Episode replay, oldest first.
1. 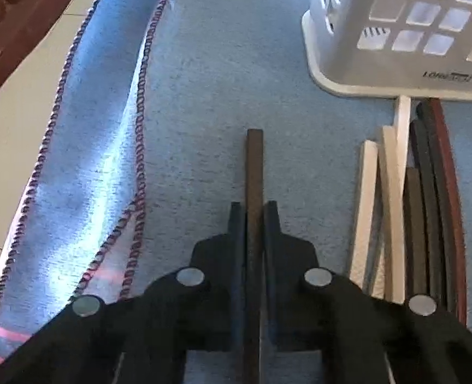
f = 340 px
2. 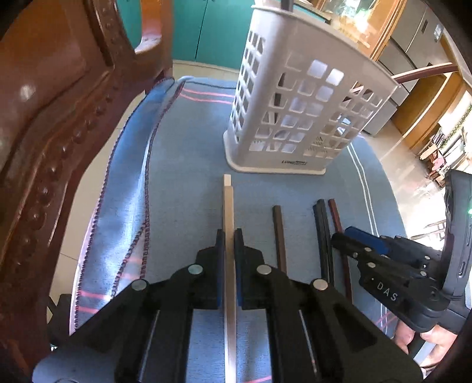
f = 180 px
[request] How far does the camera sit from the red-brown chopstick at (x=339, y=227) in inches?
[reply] 6.6 in.
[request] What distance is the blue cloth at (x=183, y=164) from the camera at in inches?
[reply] 6.2 in.
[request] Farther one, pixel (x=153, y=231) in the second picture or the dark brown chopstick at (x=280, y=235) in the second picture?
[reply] The dark brown chopstick at (x=280, y=235) in the second picture.
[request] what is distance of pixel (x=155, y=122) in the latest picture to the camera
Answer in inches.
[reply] 6.3 in.
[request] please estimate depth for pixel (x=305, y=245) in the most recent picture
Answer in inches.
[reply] 6.0 in.
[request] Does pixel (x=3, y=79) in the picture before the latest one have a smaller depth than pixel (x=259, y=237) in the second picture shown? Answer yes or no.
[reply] Yes.
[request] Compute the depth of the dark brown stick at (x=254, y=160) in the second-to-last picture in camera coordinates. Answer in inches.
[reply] 5.2 in.
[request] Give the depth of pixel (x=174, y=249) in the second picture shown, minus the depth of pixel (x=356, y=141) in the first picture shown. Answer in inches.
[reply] -0.9 in.
